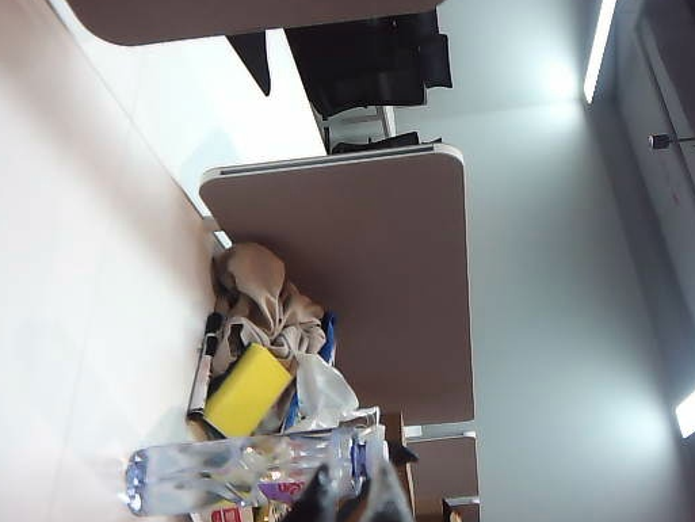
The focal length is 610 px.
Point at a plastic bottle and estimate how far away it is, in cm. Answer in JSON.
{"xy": [174, 479], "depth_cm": 56.1}
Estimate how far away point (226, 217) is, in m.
0.781
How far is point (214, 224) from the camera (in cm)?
81.8
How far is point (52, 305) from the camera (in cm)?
47.7
